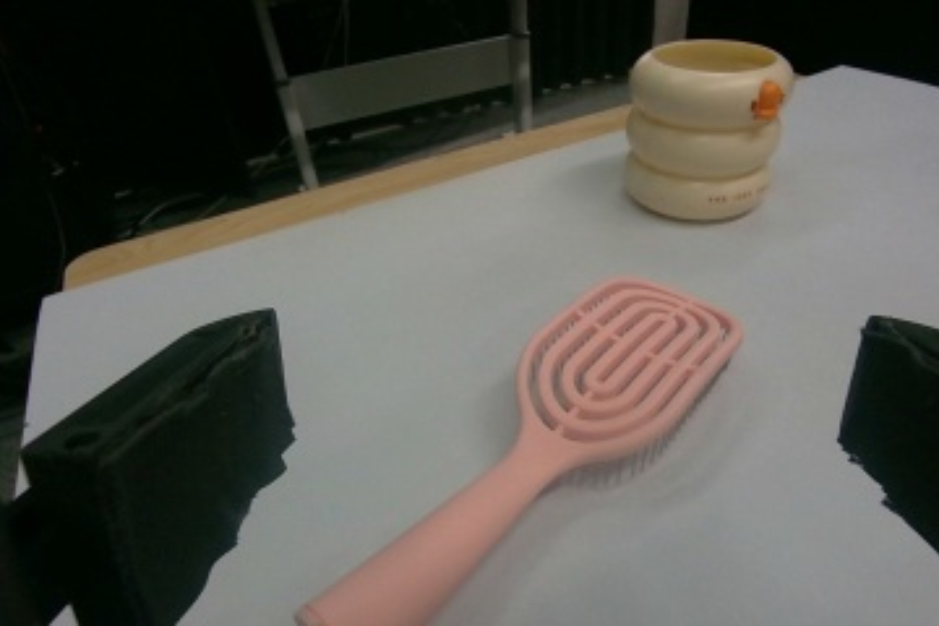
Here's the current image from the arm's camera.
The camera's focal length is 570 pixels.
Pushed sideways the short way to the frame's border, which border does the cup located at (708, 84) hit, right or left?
Right.

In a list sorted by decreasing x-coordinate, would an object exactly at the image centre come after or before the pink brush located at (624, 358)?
After.

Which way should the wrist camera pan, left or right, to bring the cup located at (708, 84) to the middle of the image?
Right.

